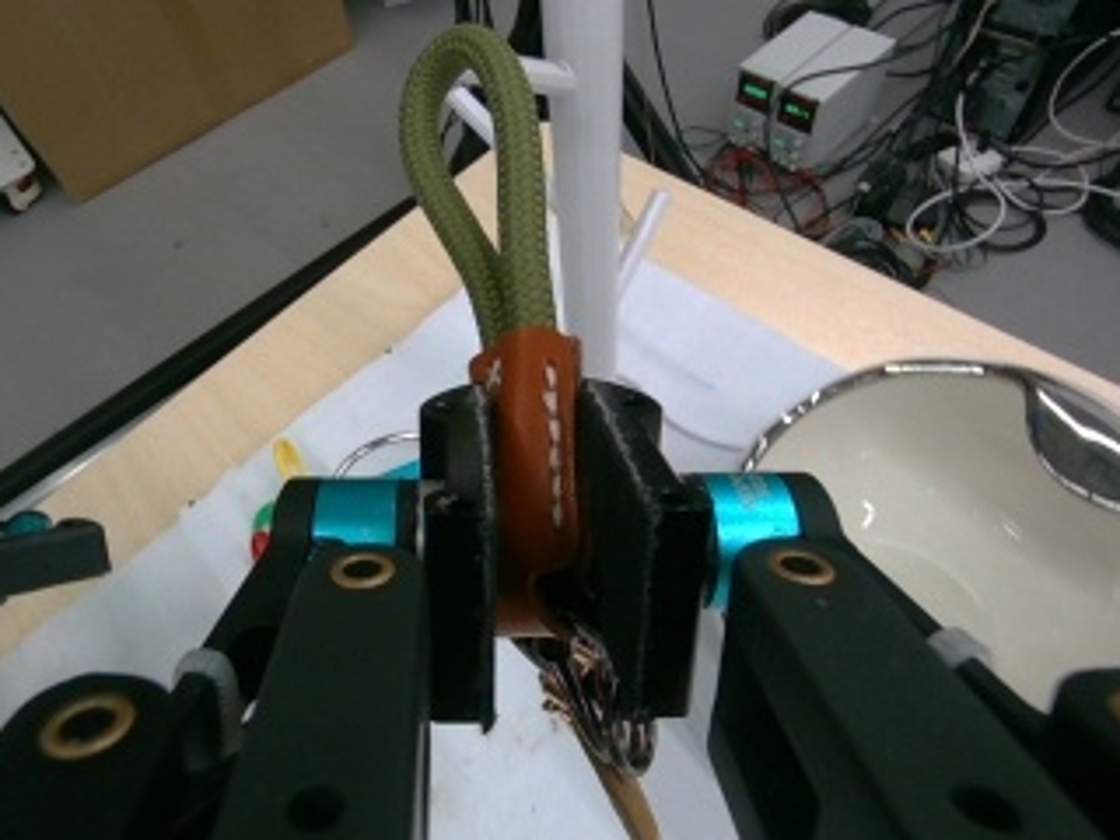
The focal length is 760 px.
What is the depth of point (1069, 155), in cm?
119.4
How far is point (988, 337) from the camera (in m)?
0.37
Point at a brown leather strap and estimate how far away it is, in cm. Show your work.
Location: (523, 369)
Edge pixels: (525, 330), (525, 635)
Size in the image = 635 − 330 = 305 px
True size ≈ 3.8 cm
Depth = focal length × true size ÷ size in the image = 760 × 3.8 ÷ 305 = 9.5 cm
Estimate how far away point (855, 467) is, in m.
0.26
